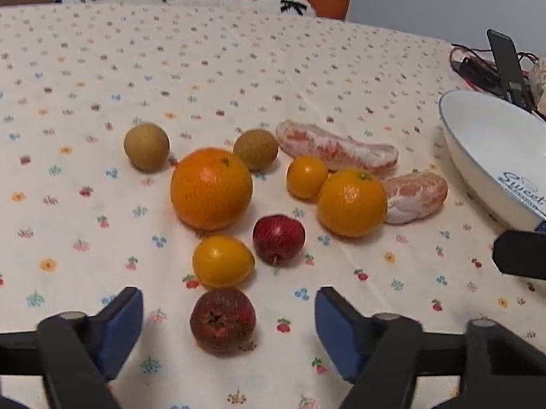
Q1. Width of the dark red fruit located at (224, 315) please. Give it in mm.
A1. 26 millimeters

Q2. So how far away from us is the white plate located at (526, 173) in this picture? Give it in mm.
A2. 345 millimeters

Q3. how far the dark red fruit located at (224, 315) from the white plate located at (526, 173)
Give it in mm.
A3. 336 millimeters

